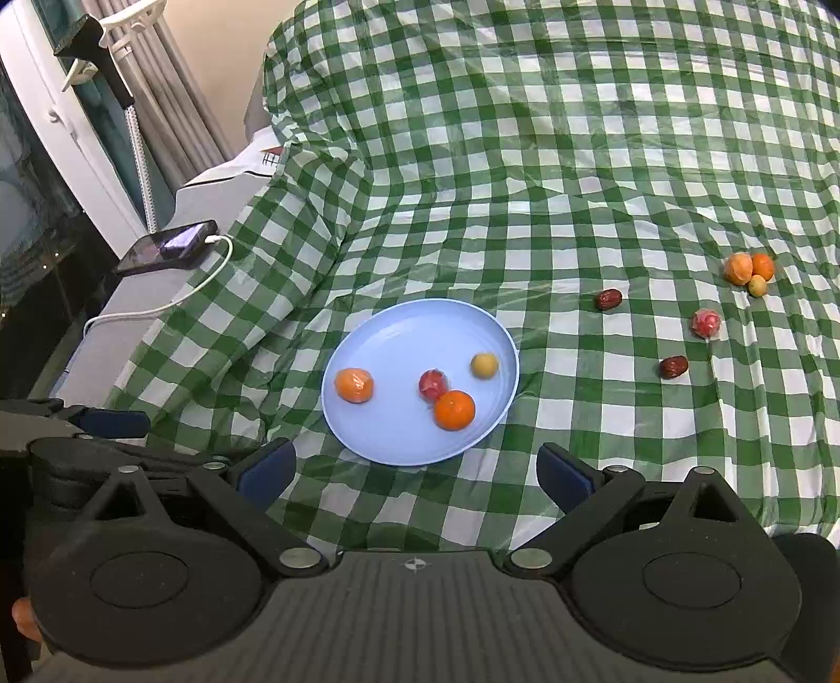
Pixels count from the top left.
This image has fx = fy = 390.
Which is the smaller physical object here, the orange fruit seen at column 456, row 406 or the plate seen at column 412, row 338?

the orange fruit

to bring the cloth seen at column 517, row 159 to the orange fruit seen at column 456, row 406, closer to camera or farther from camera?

closer

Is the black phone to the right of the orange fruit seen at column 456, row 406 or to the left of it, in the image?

left

